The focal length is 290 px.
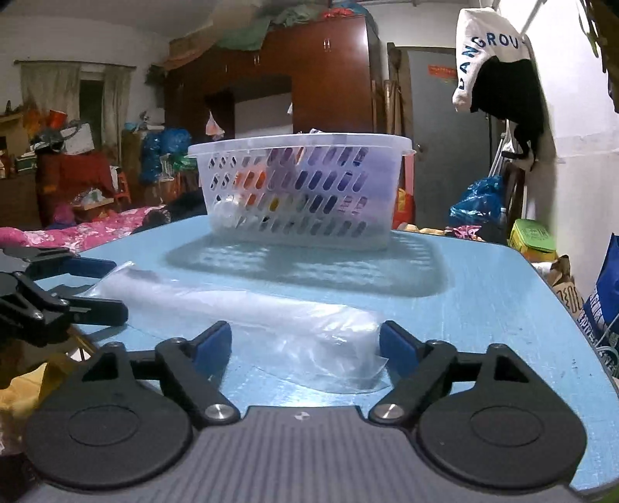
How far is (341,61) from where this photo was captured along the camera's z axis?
210.1 centimetres

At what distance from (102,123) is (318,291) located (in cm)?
390.5

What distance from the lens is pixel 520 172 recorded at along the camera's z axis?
45.50 inches

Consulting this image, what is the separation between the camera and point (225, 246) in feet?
1.135

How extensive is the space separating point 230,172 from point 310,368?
0.262 metres

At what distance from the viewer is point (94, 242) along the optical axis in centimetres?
110.6

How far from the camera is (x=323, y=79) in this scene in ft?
7.304

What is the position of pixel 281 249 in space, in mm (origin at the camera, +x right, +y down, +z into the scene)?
(-29, -12, 328)

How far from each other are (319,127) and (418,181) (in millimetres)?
1023

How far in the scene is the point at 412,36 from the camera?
2.159m

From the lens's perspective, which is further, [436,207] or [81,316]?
[436,207]

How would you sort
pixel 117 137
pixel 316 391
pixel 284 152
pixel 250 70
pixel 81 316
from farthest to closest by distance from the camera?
pixel 117 137 > pixel 250 70 > pixel 284 152 > pixel 81 316 > pixel 316 391

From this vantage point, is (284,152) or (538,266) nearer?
(284,152)

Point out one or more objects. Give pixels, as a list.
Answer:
- bag (271,324)

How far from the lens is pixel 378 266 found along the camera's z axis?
0.274 m

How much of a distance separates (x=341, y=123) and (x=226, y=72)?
58.19 inches

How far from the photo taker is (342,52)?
206.3 centimetres

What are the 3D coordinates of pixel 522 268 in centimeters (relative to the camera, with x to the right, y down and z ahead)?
(24.4, 1.0, 26.0)
